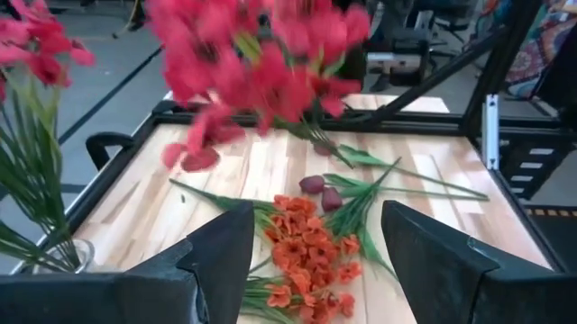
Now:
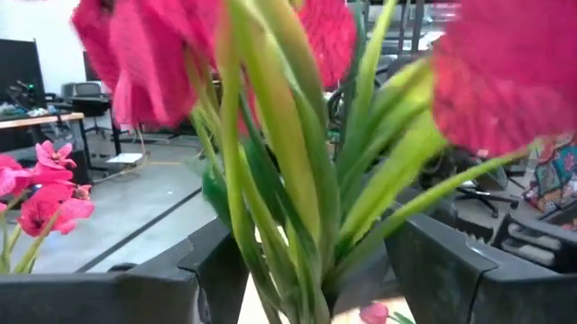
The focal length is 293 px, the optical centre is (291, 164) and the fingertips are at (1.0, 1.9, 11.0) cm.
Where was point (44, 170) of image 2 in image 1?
[36, 24]
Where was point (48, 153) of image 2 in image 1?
[25, 8]
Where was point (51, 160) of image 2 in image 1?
[35, 15]
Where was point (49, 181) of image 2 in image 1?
[45, 35]
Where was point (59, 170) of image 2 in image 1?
[50, 24]
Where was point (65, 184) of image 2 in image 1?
[61, 37]
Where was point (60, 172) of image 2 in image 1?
[52, 25]
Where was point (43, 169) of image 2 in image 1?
[34, 23]
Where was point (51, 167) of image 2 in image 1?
[40, 21]
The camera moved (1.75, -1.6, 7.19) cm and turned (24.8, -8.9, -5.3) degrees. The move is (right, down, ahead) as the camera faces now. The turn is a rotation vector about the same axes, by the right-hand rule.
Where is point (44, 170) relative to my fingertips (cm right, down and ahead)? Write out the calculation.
In image 1: (36, 24)
Lens distortion: small
Corrected for the turn = (36, 24) rotated by (-24.8, 8.9, 5.3) degrees = (133, 151)
Shift in x = 133 - 44 = 89 px
Pixels from centre = 133 - 291 = -158 px
Depth = (focal length * move right - pixels from centre * move ahead) / shift = (293 * 1.75 - (-158) * 7.19) / 89 = (512.75 - (-1136.02)) / 89 = 1648.77 / 89 = 18.5 cm
Right of the camera ≈ -15.8 cm
Down from the camera ≈ 0.4 cm
From the fingertips = (right, down, depth) - fingertips = (-15.8, 0.4, 18.5) - (1.0, 1.9, 11.0) = (-16.8, -1.5, 7.5) cm
Is that point where the fingertips would close? no
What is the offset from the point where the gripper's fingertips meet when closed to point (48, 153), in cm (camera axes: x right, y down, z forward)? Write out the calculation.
In image 1: (25, 8)
Lens distortion: small
Corrected for the turn = (25, 8) rotated by (-24.8, 8.9, 5.3) degrees = (130, 139)
Shift in x = 130 - 48 = 82 px
Pixels from centre = 130 - 291 = -161 px
Depth = (focal length * move right - pixels from centre * move ahead) / shift = (293 * 1.75 - (-161) * 7.19) / 82 = (512.75 - (-1157.59)) / 82 = 1670.34 / 82 = 20.4 cm
Right of the camera ≈ -17.2 cm
Down from the camera ≈ -0.8 cm
From the fingertips = (right, down, depth) - fingertips = (-17.2, -0.8, 20.4) - (1.0, 1.9, 11.0) = (-18.2, -2.7, 9.4) cm
Is that point where the fingertips would close? no
